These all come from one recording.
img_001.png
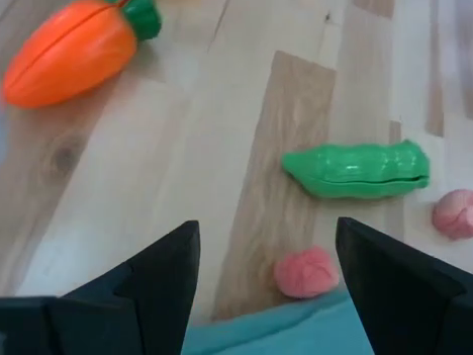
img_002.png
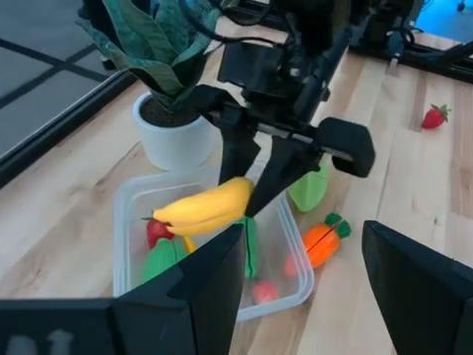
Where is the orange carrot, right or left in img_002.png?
right
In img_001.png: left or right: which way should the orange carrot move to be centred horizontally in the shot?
right
